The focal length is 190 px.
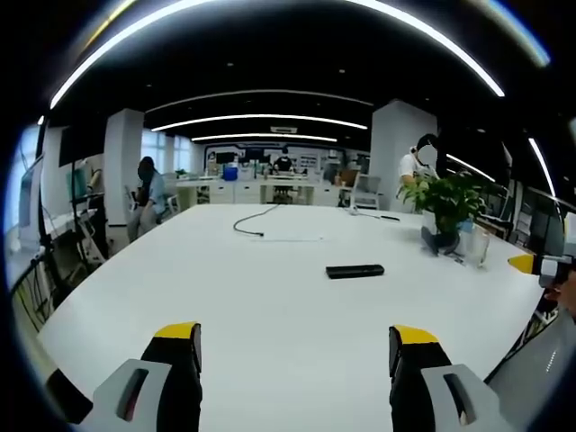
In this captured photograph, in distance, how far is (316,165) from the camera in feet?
14.219

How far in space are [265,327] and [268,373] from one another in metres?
0.087

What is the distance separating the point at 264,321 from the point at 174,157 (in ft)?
16.523

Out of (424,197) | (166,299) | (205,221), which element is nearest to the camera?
(166,299)

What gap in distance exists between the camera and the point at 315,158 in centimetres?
437.9

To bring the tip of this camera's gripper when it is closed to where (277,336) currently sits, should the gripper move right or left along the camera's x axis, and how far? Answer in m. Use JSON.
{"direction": "left", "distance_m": 0.028}

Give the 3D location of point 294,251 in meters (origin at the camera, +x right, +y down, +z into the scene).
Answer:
(-0.009, 0.058, 0.541)

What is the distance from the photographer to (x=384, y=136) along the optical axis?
9.684 feet

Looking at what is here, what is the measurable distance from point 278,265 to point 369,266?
0.228 metres

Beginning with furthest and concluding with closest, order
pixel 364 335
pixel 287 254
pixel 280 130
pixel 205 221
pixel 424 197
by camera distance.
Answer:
pixel 280 130 > pixel 205 221 > pixel 424 197 > pixel 287 254 > pixel 364 335

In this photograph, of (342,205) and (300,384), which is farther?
(342,205)

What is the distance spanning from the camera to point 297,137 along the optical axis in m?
4.506

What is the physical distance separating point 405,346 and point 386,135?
3.704 metres

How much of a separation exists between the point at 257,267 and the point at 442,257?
2.008 feet

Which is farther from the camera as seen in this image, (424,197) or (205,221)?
(205,221)

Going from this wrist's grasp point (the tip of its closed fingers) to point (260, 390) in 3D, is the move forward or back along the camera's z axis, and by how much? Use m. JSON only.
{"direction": "forward", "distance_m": 0.037}

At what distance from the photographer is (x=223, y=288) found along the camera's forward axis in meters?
0.351

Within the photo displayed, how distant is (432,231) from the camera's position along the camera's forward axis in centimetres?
64.5

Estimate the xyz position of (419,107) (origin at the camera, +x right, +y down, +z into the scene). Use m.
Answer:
(2.207, -2.238, 2.368)

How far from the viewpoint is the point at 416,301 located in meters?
0.325

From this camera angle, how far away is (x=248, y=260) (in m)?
0.473

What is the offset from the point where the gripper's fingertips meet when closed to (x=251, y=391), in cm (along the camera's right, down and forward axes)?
(-5.1, 13.5, 3.2)

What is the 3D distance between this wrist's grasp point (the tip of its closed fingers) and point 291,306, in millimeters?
213

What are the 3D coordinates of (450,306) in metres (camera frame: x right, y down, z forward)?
(0.333, 0.164, 0.292)

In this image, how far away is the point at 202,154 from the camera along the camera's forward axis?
443.2cm

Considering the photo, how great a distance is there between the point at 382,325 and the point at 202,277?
377 mm

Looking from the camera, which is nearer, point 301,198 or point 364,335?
point 364,335
